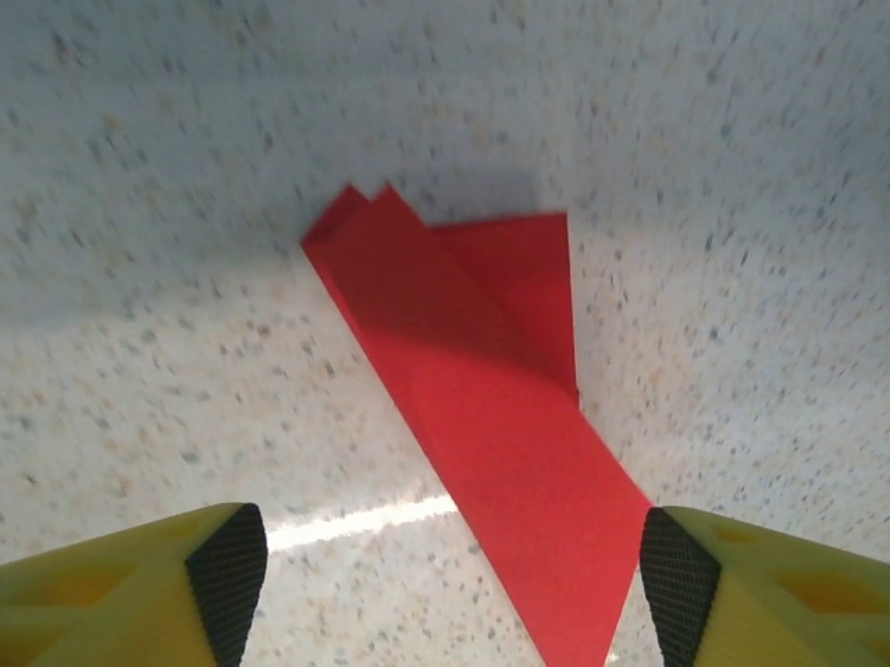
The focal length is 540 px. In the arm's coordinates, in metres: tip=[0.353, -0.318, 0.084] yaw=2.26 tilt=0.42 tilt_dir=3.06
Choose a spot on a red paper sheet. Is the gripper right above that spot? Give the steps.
Red paper sheet: pixel (554, 513)
Where the gripper would land: (381, 408)
Gap right in the image ≈ 0.053 m
Gap up in the image ≈ -0.037 m
Image right, in the arm's axes = (cos(yaw), sin(yaw)) = (cos(2.26), sin(2.26)) = (-0.636, 0.772)
Image up, in the arm's axes = (-sin(yaw), cos(yaw)) = (-0.772, -0.636)
Move = gap right · image right + gap up · image up = 0.053 · (-0.636, 0.772) + (-0.037) · (-0.772, -0.636) = (-0.005, 0.064) m
Target = tip + move = (0.353, -0.318) + (-0.005, 0.064) = (0.348, -0.254) m
Distance to move = √((-0.005)² + 0.064²) = 0.064 m
Lined up (within 0.02 m)? 0.064 ≥ 0.02, so no
